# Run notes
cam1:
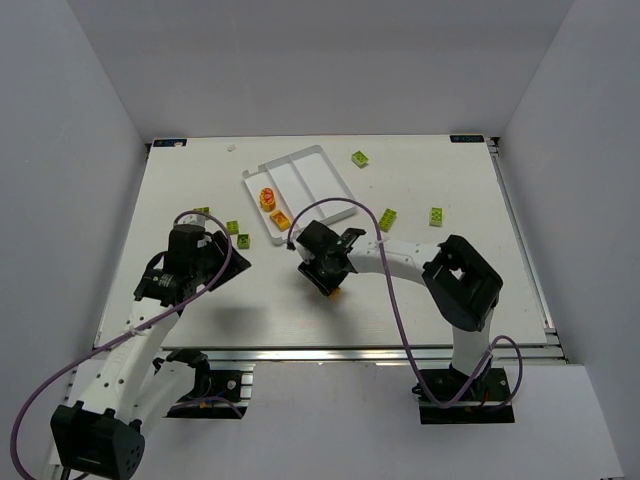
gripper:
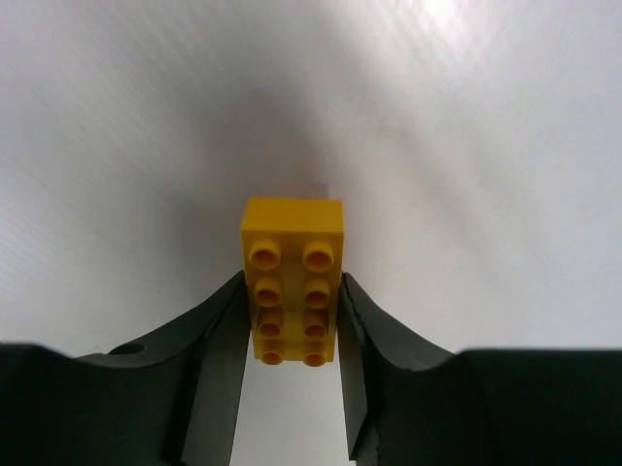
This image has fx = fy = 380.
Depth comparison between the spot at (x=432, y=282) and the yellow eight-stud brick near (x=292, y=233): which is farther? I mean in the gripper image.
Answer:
spot at (x=432, y=282)
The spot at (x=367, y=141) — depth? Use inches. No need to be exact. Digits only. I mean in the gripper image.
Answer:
5
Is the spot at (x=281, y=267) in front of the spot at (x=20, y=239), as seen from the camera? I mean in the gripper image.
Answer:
yes
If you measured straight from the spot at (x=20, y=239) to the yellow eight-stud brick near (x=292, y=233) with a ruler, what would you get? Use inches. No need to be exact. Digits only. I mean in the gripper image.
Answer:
5
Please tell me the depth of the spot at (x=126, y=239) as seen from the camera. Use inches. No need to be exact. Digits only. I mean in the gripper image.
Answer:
6
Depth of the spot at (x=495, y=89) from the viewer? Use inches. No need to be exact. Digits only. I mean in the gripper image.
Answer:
5
